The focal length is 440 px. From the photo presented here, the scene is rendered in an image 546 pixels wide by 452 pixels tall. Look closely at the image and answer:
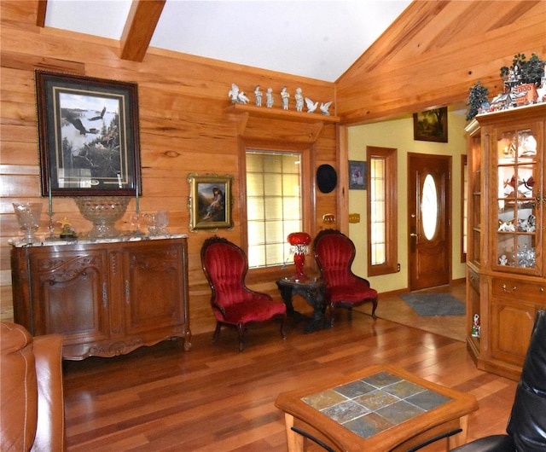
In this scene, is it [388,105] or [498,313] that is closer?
[498,313]

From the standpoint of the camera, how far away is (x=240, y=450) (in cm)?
249

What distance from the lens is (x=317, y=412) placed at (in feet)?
6.36

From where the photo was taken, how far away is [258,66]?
16.3ft

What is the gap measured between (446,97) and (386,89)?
83 centimetres

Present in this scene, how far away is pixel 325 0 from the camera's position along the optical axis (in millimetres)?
4219

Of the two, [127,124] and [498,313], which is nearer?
[498,313]

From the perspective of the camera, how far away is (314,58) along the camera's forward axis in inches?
200

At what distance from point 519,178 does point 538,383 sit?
2.26 metres

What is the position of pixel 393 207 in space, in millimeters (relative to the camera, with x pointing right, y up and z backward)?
(1778, 270, -6441)

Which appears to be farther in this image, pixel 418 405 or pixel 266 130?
pixel 266 130

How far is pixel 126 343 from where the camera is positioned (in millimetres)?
3768

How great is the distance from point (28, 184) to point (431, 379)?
3712 mm

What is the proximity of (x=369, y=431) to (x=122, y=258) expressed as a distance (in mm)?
2633

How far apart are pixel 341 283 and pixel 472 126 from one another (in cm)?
241

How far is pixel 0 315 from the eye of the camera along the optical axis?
3695 mm

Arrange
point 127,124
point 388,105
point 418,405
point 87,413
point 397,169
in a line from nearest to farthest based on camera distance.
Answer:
1. point 418,405
2. point 87,413
3. point 127,124
4. point 388,105
5. point 397,169

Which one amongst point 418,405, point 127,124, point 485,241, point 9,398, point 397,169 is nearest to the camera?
point 9,398

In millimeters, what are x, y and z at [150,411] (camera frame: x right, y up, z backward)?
(-834, -1264, -2980)

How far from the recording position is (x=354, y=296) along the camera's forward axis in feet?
16.2

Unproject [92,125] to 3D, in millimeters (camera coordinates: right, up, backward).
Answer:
(-1658, 921, -4020)

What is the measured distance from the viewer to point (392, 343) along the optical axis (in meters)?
4.33

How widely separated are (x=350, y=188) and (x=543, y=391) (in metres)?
4.54
